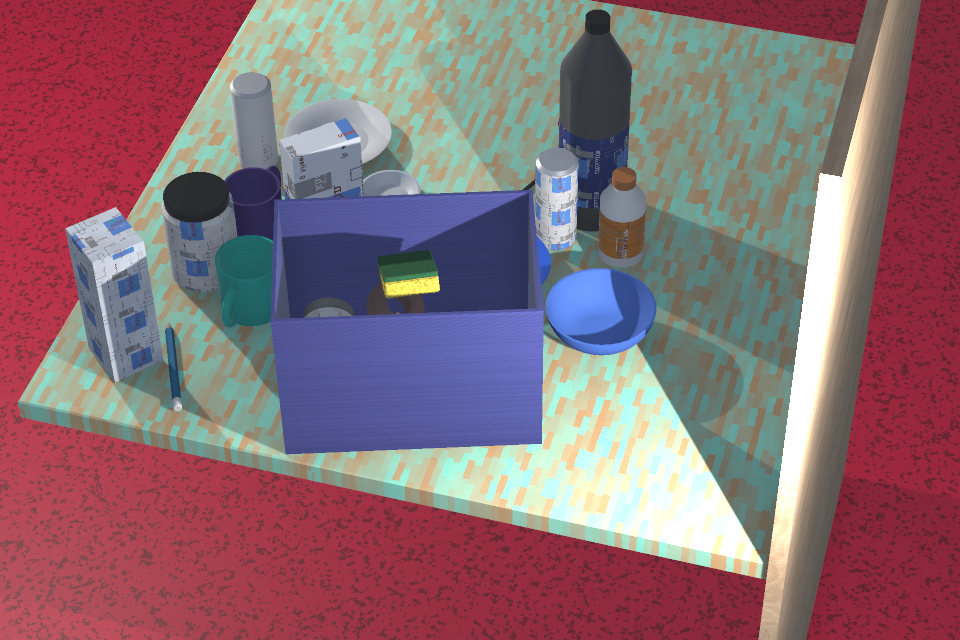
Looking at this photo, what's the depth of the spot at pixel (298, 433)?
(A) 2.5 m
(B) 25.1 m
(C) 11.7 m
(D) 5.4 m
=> A
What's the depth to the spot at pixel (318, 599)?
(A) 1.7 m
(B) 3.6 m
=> B
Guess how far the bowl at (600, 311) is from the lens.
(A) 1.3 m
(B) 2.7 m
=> B
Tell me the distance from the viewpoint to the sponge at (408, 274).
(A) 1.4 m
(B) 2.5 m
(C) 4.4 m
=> B
